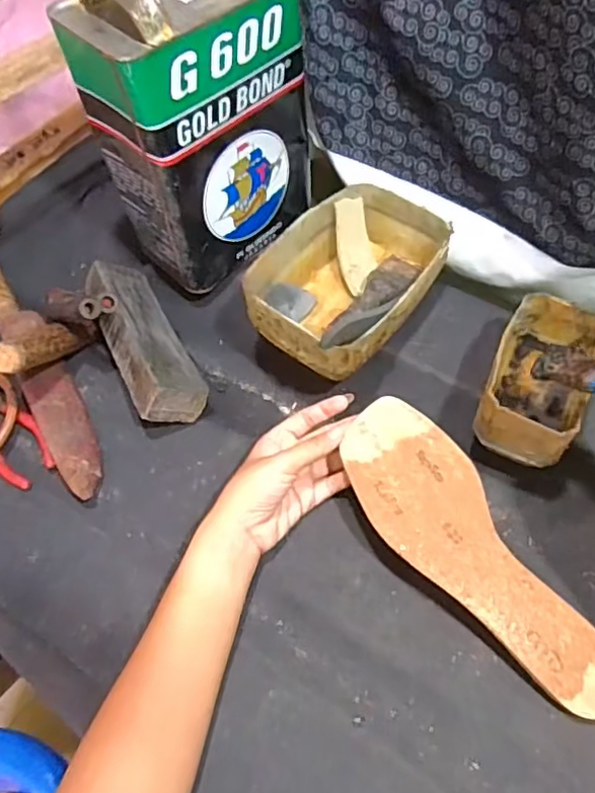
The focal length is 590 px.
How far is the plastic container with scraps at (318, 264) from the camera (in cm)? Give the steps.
Opposite edges: (410, 201), (278, 349)
Real span ≈ 17.9 cm
Span in pixels = sqrt((410 - 278)^2 + (349 - 201)^2) = 198 px
Depth = focal length * real span / span in pixels = 590 * 17.9 / 198 = 53.3 cm
